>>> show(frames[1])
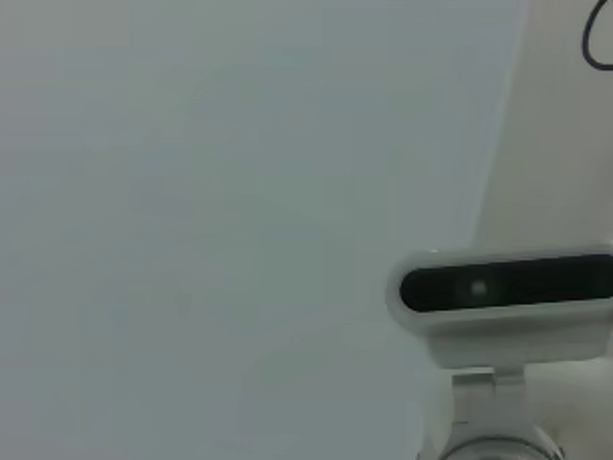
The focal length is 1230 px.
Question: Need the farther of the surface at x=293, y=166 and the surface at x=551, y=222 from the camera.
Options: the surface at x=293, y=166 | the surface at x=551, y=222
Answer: the surface at x=551, y=222

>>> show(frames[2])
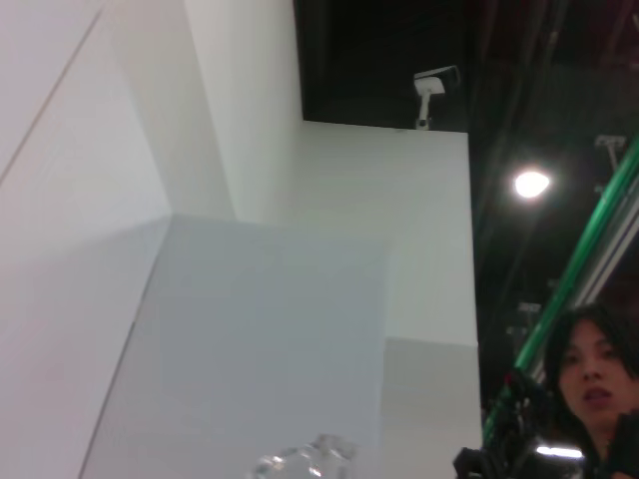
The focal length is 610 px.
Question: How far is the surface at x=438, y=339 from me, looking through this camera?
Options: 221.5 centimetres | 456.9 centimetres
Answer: 221.5 centimetres

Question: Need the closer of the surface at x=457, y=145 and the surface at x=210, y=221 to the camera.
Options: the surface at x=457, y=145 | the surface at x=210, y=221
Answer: the surface at x=210, y=221

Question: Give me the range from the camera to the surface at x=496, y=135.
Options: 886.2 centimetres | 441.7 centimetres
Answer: 441.7 centimetres

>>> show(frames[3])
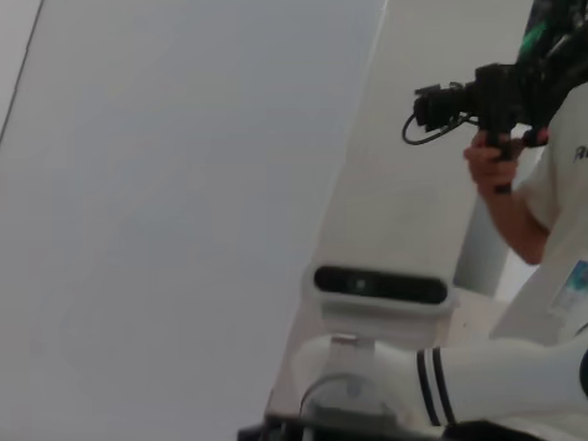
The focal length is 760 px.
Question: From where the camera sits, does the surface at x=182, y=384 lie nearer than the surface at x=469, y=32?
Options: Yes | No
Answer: Yes

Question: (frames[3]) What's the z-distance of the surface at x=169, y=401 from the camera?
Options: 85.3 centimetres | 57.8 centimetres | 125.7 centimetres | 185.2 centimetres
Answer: 85.3 centimetres

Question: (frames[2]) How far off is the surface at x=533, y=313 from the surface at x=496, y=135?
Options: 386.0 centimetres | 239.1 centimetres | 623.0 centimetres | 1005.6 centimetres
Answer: 239.1 centimetres

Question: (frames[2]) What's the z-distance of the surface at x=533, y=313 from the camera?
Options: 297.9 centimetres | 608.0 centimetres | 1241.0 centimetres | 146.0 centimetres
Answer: 608.0 centimetres

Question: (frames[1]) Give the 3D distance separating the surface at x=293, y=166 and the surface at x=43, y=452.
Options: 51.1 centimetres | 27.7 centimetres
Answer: 27.7 centimetres

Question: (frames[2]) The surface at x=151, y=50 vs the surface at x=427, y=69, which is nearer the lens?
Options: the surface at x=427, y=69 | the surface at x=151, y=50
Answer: the surface at x=151, y=50

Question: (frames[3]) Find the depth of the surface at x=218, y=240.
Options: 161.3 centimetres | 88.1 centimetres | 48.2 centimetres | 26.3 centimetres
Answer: 88.1 centimetres

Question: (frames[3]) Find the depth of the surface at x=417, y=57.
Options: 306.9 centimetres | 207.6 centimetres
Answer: 207.6 centimetres

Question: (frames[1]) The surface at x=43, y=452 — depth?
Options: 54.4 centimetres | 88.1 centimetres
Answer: 88.1 centimetres

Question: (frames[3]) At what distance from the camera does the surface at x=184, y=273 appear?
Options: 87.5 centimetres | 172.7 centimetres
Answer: 87.5 centimetres

